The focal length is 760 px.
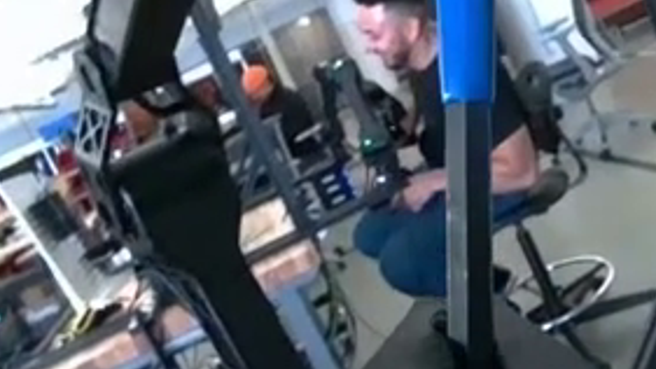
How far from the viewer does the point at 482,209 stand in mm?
91

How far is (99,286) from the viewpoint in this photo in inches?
90.49

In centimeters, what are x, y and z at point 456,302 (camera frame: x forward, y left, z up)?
(9.0, -1.6, -1.4)

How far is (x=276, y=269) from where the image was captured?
1735 mm

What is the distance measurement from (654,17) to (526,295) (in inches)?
87.94

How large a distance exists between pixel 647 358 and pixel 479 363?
49.2 centimetres

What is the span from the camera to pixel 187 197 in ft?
1.612

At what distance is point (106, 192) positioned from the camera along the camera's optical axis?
1.590ft

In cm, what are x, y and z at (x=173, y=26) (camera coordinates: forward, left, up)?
(41.2, 8.0, 8.3)

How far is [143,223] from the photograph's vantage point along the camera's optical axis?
0.473m

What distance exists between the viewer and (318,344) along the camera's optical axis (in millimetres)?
1752

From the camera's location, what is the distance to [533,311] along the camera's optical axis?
8.162 feet

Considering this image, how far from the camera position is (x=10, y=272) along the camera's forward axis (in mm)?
4705

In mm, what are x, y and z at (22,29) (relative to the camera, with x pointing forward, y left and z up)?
(4881, 1872, 956)
